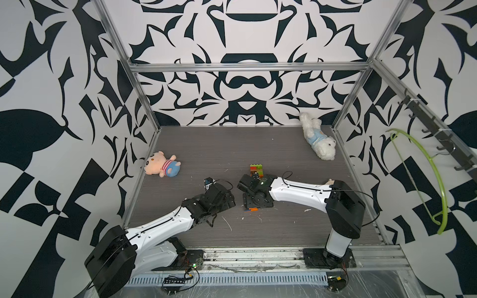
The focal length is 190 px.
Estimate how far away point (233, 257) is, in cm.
76.5
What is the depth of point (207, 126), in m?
1.258
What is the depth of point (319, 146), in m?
1.017
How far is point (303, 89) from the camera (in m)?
1.077
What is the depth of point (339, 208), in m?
0.456
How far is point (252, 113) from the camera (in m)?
1.193
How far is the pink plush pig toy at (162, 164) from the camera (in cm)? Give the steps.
Endpoints: (144, 160), (180, 168)
Physical span ≈ 18.5 cm
Span in the image = √((180 − 144)² + (168 − 160)²) = 37 px
Depth = focal length × physical span ÷ span in the image = 190 × 18.5 ÷ 37 = 95.0 cm
